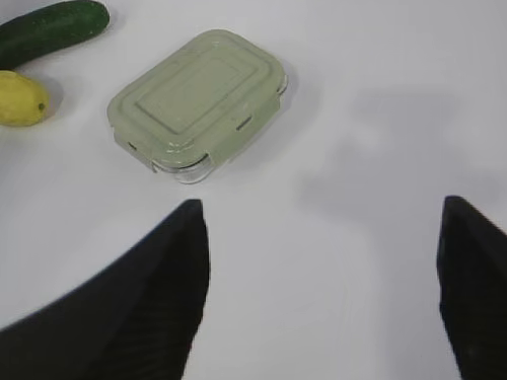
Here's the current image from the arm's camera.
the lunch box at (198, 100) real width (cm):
15
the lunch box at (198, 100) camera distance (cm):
42
